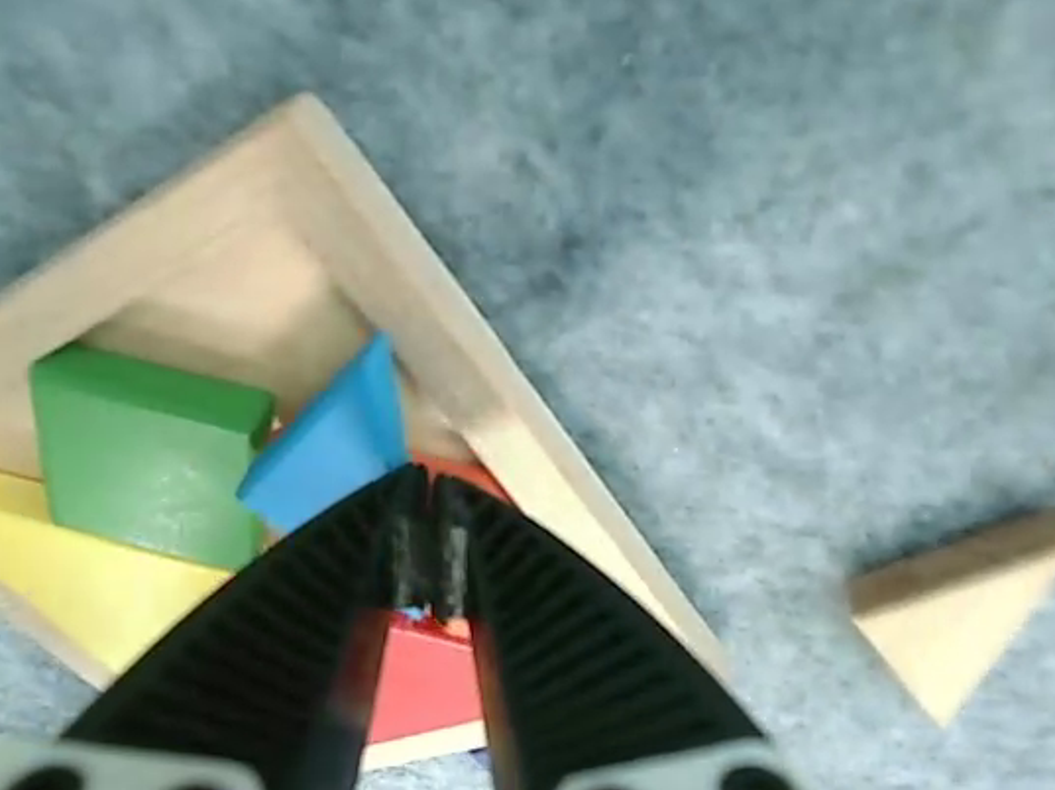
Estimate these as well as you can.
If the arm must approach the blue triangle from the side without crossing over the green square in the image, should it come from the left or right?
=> right
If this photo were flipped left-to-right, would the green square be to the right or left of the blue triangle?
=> right
